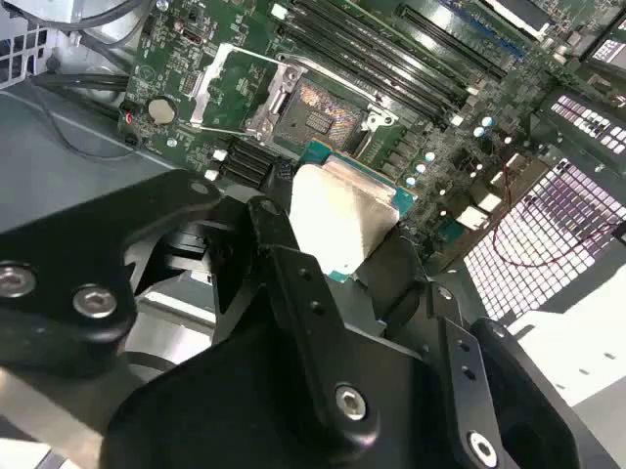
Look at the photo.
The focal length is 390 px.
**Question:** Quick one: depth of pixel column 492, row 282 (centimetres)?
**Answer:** Close to 29.7 cm.

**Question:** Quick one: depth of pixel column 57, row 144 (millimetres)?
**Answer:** Approximately 281 mm.

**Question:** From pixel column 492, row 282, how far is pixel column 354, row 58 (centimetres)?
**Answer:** Roughly 19.8 cm in a straight line.

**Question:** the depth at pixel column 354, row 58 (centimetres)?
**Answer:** 27.9 cm, roughly.

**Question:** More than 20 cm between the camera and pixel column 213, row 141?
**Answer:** yes

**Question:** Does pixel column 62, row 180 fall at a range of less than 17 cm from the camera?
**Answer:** no

